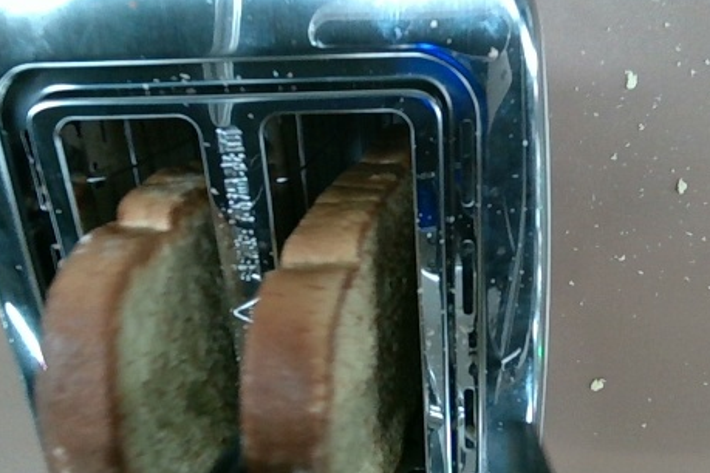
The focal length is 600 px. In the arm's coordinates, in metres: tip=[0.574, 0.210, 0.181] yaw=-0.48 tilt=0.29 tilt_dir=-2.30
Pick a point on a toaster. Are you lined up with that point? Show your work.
Toaster: at (232, 17)
Where the gripper would land: (388, 448)
Error right in the image ≈ -0.030 m
Error up in the image ≈ 0.113 m
Image right, in the arm's axes = (cos(yaw), sin(yaw)) = (cos(-0.48), sin(-0.48)) = (0.887, -0.462)
Image up, in the arm's axes = (-sin(yaw), cos(yaw)) = (0.462, 0.887)
Move = error right * image right + error up * image up = -0.030 * (0.887, -0.462) + 0.113 * (0.462, 0.887) = (0.026, 0.114) m
Target = tip + move = (0.574, 0.210) + (0.026, 0.114) = (0.600, 0.324) m
Distance to move = sqrt(0.026^2 + 0.114^2) = 0.117 m
Lined up (within 0.02 m)? 0.117 >= 0.02, so no
